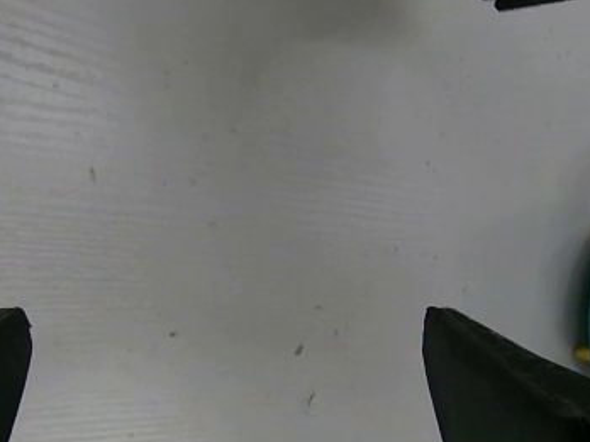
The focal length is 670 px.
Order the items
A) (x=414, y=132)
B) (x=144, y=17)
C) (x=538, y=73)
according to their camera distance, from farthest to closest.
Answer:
1. (x=538, y=73)
2. (x=414, y=132)
3. (x=144, y=17)

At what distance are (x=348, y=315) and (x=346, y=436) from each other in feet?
0.208

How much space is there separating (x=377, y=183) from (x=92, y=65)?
15.9 centimetres

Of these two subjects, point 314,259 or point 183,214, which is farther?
point 314,259

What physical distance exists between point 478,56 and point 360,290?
0.155 metres

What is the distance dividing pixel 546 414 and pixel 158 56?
208 millimetres

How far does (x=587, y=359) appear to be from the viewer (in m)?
0.491

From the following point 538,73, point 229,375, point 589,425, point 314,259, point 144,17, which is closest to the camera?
point 589,425

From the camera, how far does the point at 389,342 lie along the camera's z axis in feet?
1.169

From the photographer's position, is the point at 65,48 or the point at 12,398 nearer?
the point at 12,398

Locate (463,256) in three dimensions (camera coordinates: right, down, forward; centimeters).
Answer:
(9.8, 2.1, 39.4)

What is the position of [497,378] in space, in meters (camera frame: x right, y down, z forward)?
(0.032, 0.025, 0.106)

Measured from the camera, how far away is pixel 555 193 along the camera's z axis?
0.455 meters

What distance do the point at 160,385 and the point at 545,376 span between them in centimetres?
19.5

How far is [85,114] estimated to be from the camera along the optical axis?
0.239 meters

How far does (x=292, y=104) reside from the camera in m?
0.302

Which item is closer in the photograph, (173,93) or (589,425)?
(589,425)

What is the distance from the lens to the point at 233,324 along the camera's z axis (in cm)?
28.8

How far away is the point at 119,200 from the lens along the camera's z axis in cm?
25.0

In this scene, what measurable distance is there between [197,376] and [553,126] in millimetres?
298

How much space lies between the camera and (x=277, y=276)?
0.303 m

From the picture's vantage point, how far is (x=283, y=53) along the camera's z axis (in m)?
0.297

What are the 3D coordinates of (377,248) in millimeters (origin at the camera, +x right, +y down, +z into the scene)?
(42, 14, 345)
